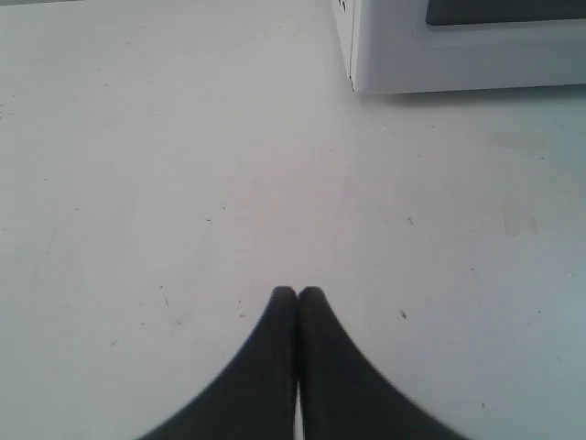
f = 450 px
Range to the surface at <131, 347>? Approximately 24.0 cm
Quick one: depth of the surface at <417, 249>? Approximately 28.7 cm
distance camera the surface at <220, 401> Approximately 6.8 cm
What's the spatial distance between the surface at <323, 328> and the surface at <474, 230>? Approximately 23.6 cm
closest to cam between the surface at <474, 230> and the surface at <323, 113>? The surface at <474, 230>
Camera distance of the surface at <323, 328>? Approximately 9.3 cm
dist the surface at <571, 77> to the surface at <220, 401>? Approximately 42.7 cm
